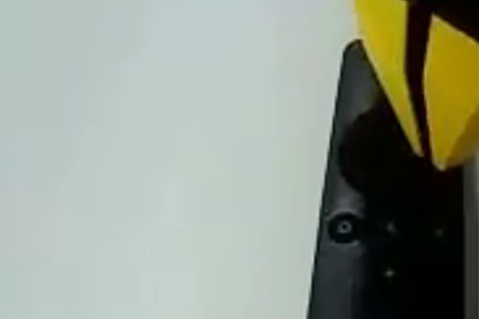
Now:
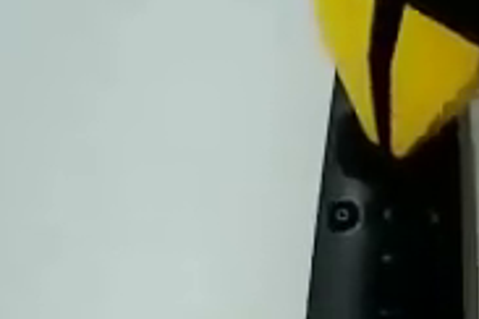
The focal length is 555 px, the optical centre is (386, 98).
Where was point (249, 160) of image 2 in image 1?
[252, 164]
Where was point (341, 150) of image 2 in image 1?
[343, 160]
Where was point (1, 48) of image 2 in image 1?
[6, 49]
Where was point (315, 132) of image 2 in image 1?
[319, 139]
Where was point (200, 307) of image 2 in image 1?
[201, 310]
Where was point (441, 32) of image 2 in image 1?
moved
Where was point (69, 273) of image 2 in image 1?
[71, 274]
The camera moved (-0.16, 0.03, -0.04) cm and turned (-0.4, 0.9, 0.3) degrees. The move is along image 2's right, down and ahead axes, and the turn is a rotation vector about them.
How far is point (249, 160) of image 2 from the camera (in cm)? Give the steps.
In image 1: (252, 164)
Lens distortion: small
With the camera's turn undone = (252, 164) rotated by (0.4, -0.9, -0.3) degrees = (243, 161)
Shift in x = 243 - 249 = -6 px, too small to triangulate
Estimated depth ≈ 16.5 cm
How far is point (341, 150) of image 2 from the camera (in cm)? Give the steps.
In image 1: (343, 160)
Lens distortion: small
With the camera's turn undone = (343, 160) rotated by (0.4, -0.9, -0.3) degrees = (335, 156)
Shift in x = 335 - 341 = -6 px, too small to triangulate
Estimated depth ≈ 15.0 cm
